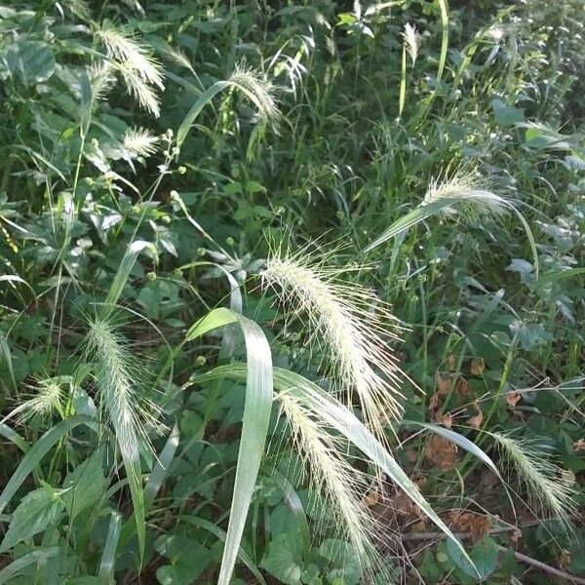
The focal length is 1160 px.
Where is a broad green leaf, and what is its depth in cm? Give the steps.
Location: (250, 423)
Endpoints: (226, 583), (246, 318)
Apparent size = √((246 - 226)² + (583 - 318)²) = 266 px
True size ≈ 17.4 cm
Distance from the camera = focal length × true size / apparent size = 1160 × 17.4 / 266 = 75.9 cm
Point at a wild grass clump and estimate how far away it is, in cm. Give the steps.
Location: (342, 331)
Endpoints: (290, 253), (399, 415)
Apparent size = √((399 - 290)² + (415 - 253)²) = 195 px
True size ≈ 14.7 cm
Distance from the camera = focal length × true size / apparent size = 1160 × 14.7 / 195 = 87.4 cm
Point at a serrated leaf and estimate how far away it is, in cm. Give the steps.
Location: (84, 485)
Endpoints: (69, 517), (101, 451)
Apparent size = √((101 - 69)² + (517 - 451)²) = 73 px
True size ≈ 5.7 cm
Distance from the camera = focal length × true size / apparent size = 1160 × 5.7 / 73 = 90.6 cm
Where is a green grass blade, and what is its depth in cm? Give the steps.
Location: (347, 430)
Endpoints: (230, 364), (472, 563)
Apparent size = √((472 - 230)² + (563 - 364)²) = 313 px
True size ≈ 22.4 cm
Distance from the camera = focal length × true size / apparent size = 1160 × 22.4 / 313 = 83.0 cm
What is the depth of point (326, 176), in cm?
142.1
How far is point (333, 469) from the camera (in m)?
0.836
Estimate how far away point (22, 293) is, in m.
1.218
